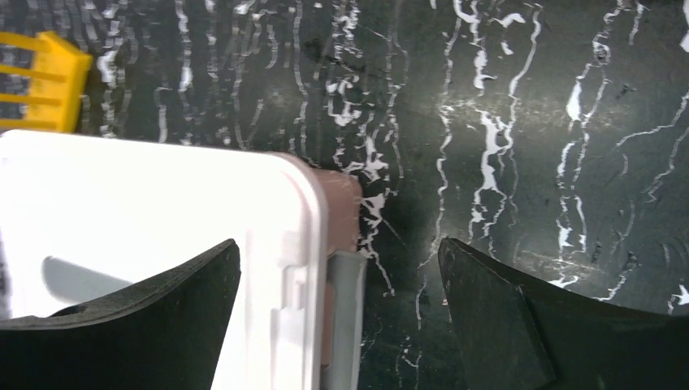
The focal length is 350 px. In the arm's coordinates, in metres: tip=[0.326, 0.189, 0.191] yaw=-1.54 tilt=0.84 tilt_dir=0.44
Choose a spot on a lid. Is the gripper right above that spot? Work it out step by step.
Lid: pixel (108, 201)
Where the gripper would land: (421, 198)
Error right in the image ≈ -0.169 m
Error up in the image ≈ 0.009 m
Image right, in the arm's axes = (cos(yaw), sin(yaw)) = (cos(-1.54), sin(-1.54)) = (0.031, -1.000)
Image up, in the arm's axes = (-sin(yaw), cos(yaw)) = (1.000, 0.031)
Move = error right × image right + error up × image up = -0.169 × (0.031, -1.000) + 0.009 × (1.000, 0.031) = (0.004, 0.169) m
New position = tip + move = (0.326, 0.189) + (0.004, 0.169) = (0.330, 0.358) m
Length of the move = √(0.004² + 0.169²) = 0.169 m
Lined up (within 0.02 m)? 0.169 ≥ 0.02, so no
